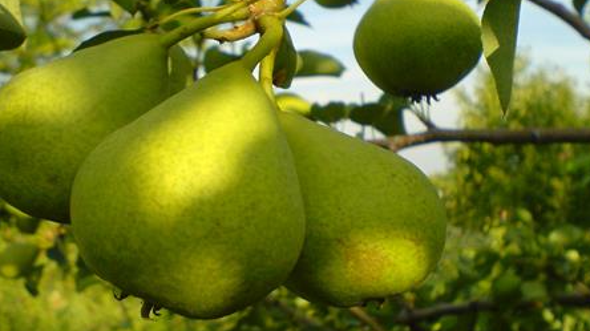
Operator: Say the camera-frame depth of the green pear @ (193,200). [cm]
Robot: It's roughly 42.2 centimetres from the lens.
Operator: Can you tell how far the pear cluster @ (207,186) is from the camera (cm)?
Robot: It's 42.4 centimetres away.
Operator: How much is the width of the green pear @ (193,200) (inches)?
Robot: roughly 3.1 inches
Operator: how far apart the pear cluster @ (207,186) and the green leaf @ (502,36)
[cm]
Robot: I get 14.3 centimetres.
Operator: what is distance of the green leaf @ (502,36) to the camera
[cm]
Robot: It's 49.1 centimetres away.
